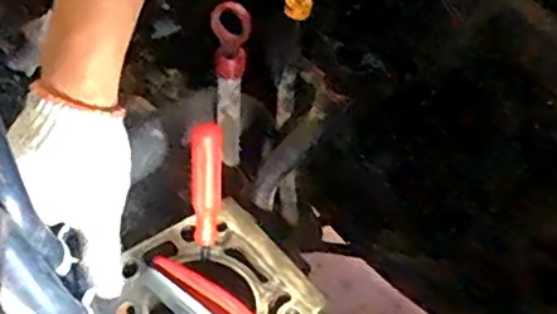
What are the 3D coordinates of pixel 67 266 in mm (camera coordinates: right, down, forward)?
(-138, 72, 450)

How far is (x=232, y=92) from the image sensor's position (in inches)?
23.76

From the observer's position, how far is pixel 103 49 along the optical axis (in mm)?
449

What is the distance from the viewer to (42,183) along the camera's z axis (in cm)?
44.1

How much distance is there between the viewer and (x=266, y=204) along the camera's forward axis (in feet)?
2.04

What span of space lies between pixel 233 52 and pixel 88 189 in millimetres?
194

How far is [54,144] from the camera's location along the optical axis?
0.44 m

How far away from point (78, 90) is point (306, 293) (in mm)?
230

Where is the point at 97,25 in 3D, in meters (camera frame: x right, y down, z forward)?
(-0.115, -0.082, 0.445)

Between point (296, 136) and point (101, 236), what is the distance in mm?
213

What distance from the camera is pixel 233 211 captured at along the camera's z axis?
57.6 cm

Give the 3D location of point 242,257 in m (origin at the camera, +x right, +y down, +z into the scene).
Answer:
(-0.030, 0.082, 0.567)

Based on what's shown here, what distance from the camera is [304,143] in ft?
1.99

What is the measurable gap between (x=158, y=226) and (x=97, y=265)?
0.17 meters

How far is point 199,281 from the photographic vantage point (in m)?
0.53

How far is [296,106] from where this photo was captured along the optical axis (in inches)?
23.80

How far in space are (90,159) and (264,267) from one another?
17.7 centimetres

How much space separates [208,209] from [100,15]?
6.58 inches
